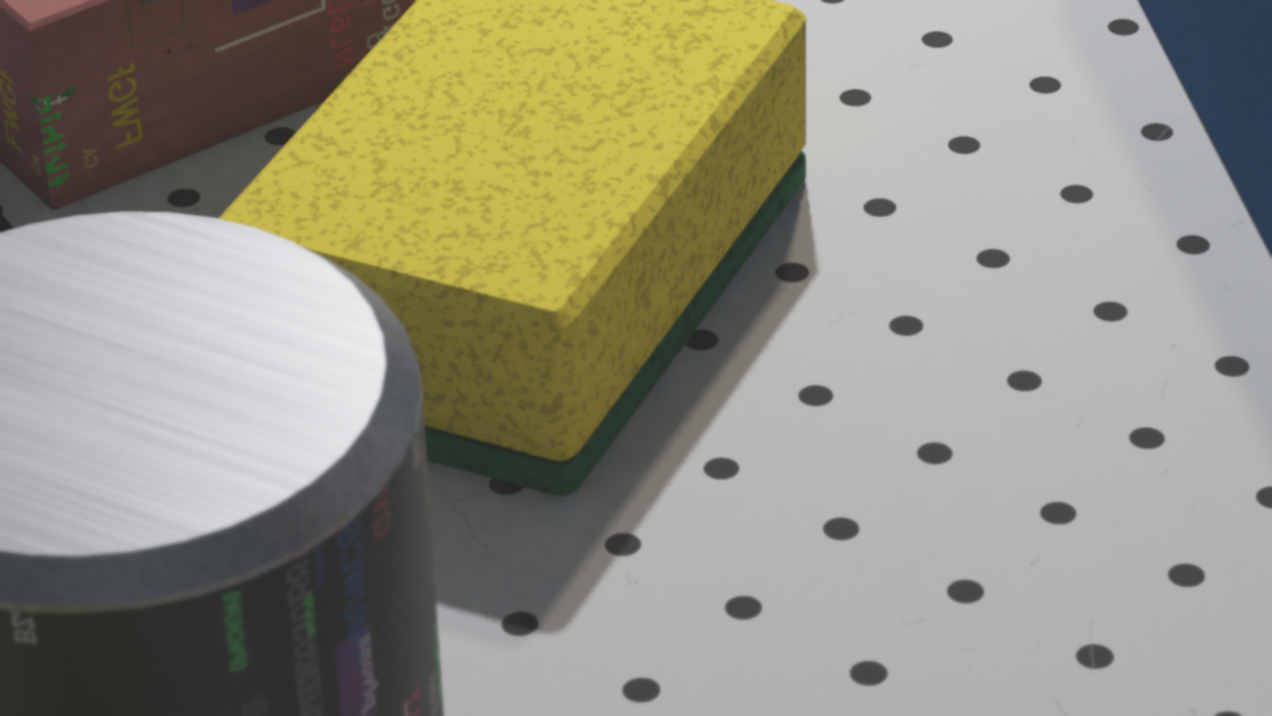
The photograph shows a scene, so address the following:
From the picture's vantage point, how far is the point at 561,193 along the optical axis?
661mm

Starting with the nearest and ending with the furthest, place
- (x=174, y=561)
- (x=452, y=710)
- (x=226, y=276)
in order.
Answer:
(x=174, y=561)
(x=226, y=276)
(x=452, y=710)

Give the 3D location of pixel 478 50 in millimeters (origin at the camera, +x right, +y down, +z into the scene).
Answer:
(-25, -50, 693)

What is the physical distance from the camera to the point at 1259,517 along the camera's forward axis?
25.54 inches

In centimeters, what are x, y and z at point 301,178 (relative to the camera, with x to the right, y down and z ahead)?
(-5.2, -2.8, 66.6)

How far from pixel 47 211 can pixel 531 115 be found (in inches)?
3.69

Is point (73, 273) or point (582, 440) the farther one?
point (582, 440)

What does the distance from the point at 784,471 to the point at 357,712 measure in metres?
0.168

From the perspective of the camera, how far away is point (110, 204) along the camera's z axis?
0.722 meters

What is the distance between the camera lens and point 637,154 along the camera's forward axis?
0.669m

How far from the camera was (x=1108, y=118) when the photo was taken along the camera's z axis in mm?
735

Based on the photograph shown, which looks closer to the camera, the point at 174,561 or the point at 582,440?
the point at 174,561

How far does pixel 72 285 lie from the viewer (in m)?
0.517

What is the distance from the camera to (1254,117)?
0.700 m

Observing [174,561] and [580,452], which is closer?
[174,561]

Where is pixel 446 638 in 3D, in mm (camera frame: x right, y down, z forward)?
(-28, 41, 631)

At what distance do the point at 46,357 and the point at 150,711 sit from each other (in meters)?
0.047

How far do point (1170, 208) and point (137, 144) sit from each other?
0.570ft

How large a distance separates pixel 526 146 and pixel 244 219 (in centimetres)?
4.6

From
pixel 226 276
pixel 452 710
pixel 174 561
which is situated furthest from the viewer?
pixel 452 710

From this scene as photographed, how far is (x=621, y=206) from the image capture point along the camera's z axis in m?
0.658

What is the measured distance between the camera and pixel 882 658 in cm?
62.5

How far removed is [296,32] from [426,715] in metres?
0.235
